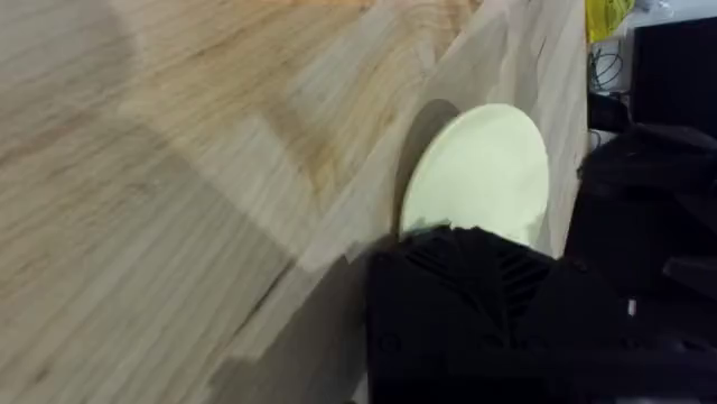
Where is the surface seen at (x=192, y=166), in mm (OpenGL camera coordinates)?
(-41, 10, -102)

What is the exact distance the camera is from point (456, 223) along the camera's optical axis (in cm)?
20.1

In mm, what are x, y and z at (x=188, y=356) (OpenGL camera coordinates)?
(-43, -38, -105)

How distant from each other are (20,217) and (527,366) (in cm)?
11.7

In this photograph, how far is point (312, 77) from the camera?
0.136 m

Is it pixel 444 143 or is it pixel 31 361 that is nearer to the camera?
pixel 31 361

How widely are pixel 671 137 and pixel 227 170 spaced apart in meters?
0.303

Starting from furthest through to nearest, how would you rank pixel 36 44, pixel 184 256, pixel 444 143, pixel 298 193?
pixel 444 143, pixel 298 193, pixel 184 256, pixel 36 44

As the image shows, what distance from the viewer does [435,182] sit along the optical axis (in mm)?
191

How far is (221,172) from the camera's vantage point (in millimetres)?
109

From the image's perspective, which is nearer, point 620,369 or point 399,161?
point 620,369

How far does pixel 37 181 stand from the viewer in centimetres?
7.6

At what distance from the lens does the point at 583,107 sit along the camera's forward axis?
0.721 metres

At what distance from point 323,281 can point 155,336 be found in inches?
2.47

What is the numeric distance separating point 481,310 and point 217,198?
9.4 cm

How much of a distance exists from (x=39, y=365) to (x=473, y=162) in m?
0.177

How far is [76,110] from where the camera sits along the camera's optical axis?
0.081 meters

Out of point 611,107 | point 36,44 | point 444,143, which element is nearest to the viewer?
point 36,44

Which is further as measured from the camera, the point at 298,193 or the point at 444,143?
the point at 444,143

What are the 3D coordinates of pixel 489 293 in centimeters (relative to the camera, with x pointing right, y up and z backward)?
(4.9, -3.2, -15.0)

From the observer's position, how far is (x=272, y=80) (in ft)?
0.400

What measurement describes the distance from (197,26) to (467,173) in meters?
0.139

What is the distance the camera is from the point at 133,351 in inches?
3.66
